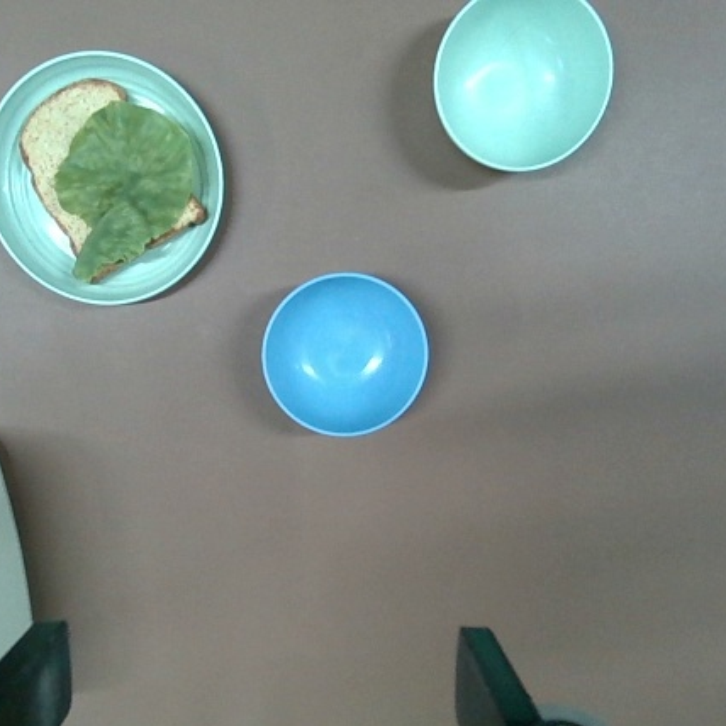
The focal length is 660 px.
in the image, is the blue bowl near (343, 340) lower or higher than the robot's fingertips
Higher
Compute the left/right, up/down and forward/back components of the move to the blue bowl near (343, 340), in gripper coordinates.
0.043m right / 0.091m up / 0.429m forward
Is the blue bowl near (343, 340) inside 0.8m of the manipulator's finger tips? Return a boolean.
True
